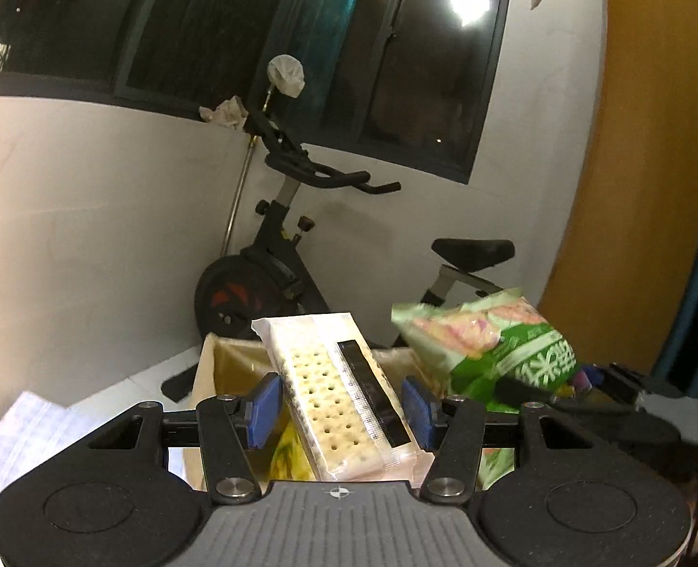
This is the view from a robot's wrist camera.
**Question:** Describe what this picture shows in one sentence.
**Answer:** A gripper with blue fingertips holds a packet of crackers in front of a box, with a green bag to the right and an exercise bike by the wall behind.

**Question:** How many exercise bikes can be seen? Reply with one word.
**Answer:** One

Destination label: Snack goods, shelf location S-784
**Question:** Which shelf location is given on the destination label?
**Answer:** S-784

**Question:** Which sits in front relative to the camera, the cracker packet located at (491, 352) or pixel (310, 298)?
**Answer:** the cracker packet located at (491, 352)

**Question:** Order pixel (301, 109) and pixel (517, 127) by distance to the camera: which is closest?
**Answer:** pixel (517, 127)

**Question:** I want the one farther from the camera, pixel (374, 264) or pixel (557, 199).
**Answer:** pixel (374, 264)

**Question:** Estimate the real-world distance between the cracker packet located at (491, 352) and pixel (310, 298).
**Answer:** 37.8 inches

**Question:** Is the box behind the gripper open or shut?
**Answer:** Open

